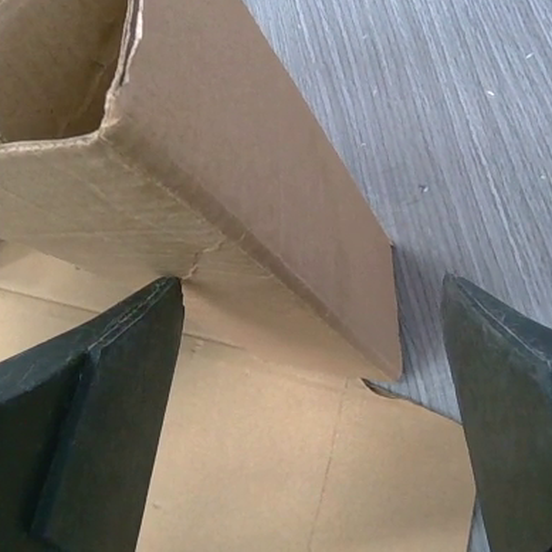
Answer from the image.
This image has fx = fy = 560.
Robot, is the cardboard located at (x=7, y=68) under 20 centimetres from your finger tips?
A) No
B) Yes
B)
